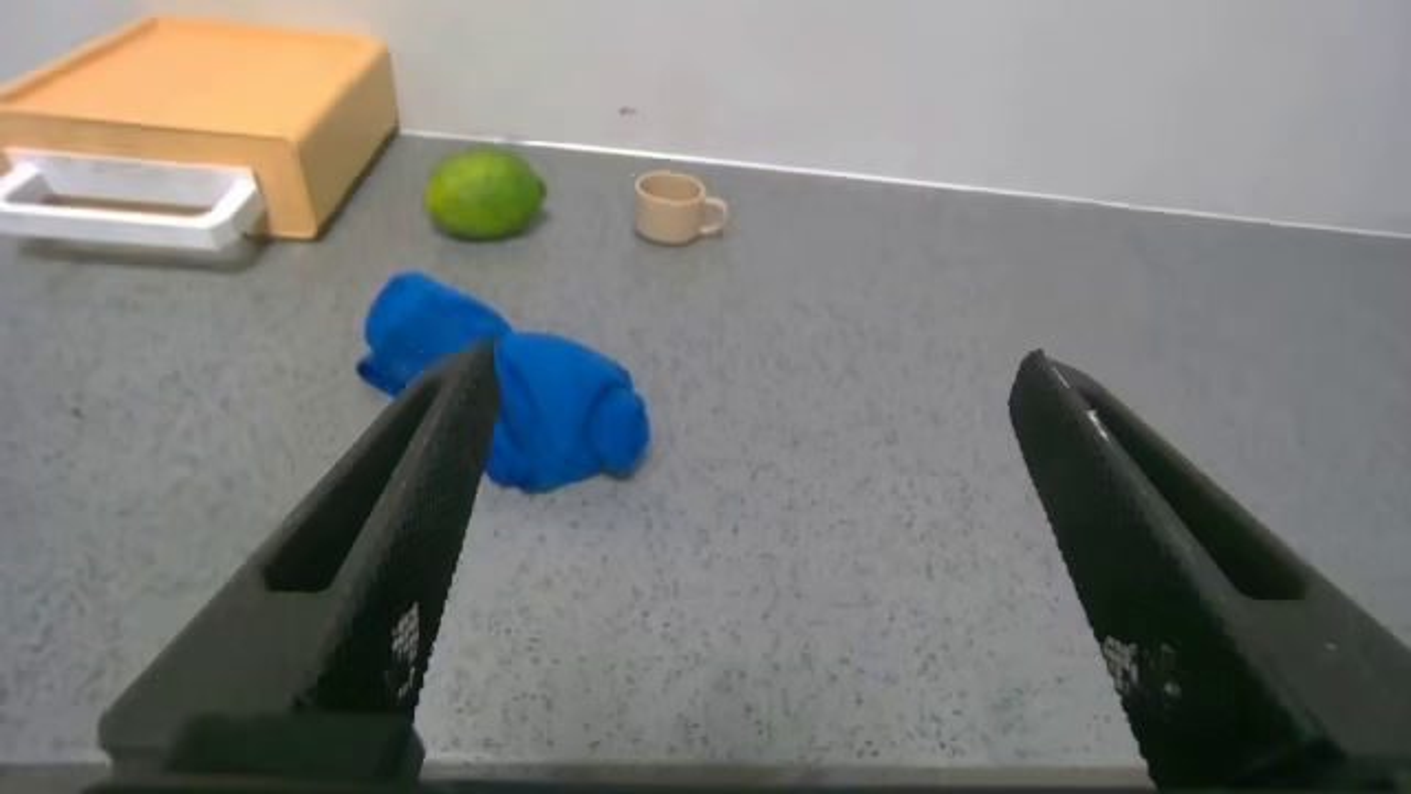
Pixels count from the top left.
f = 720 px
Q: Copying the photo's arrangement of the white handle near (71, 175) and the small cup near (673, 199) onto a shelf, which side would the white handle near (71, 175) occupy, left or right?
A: Left
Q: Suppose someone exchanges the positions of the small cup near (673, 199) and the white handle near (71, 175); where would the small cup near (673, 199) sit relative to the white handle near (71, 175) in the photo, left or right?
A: Left
